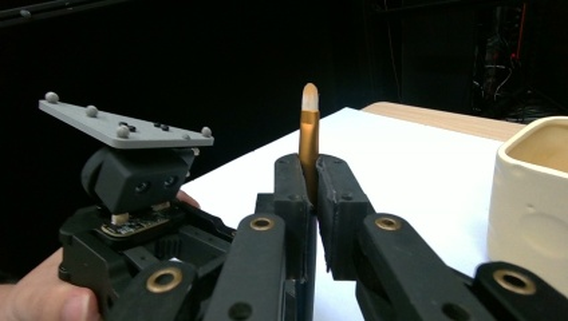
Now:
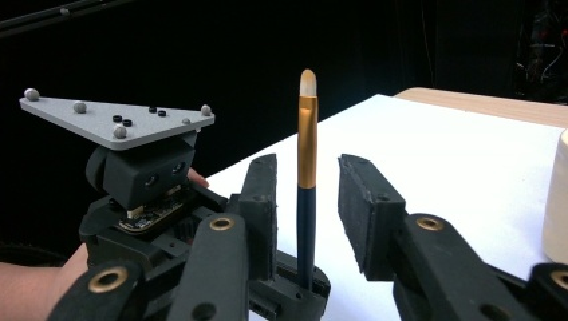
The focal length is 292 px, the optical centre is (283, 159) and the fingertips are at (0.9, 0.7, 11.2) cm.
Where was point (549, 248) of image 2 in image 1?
[493, 251]
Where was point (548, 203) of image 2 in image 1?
[490, 211]
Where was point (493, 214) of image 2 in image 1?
[449, 221]
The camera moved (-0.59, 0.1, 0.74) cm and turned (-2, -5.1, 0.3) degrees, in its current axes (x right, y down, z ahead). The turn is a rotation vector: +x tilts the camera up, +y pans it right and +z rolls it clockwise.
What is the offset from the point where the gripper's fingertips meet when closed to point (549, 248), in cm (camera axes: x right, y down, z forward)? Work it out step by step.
In image 1: (493, 251)
Lens distortion: small
With the camera's turn undone = (493, 251) rotated by (2, 5.1, -0.3) degrees = (533, 245)
Parallax in x = 533 − 549 = -16 px
Pixels from centre = 533 − 283 = 250 px
Depth = (focal length × move right − pixels from centre × move ahead) / parallax = (292 × (-0.59) − 250 × 0.74) / (-16) = (-172.28 − 185) / (-16) = -357.28 / (-16) = 22.3 cm
Right of the camera ≈ 20.5 cm
Down from the camera ≈ 6.8 cm
Offset = (right, down, depth) − fingertips = (20.5, 6.8, 22.3) − (0.9, 0.7, 11.2) = (19.6, 6.1, 11.1) cm
Between the fingers? no
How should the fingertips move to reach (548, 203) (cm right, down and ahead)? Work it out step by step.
In image 1: (490, 211)
Lens distortion: small
With the camera's turn undone = (490, 211) rotated by (2, 5.1, -0.3) degrees = (531, 203)
Parallax in x = 531 − 548 = -17 px
Pixels from centre = 531 − 283 = 248 px
Depth = (focal length × move right − pixels from centre × move ahead) / parallax = (292 × (-0.59) − 248 × 0.74) / (-17) = (-172.28 − 183.52) / (-17) = -355.8 / (-17) = 20.9 cm
Right of the camera ≈ 19.2 cm
Down from the camera ≈ 3.2 cm
Offset = (right, down, depth) − fingertips = (19.2, 3.2, 20.9) − (0.9, 0.7, 11.2) = (18.3, 2.5, 9.7) cm
Between the fingers? no
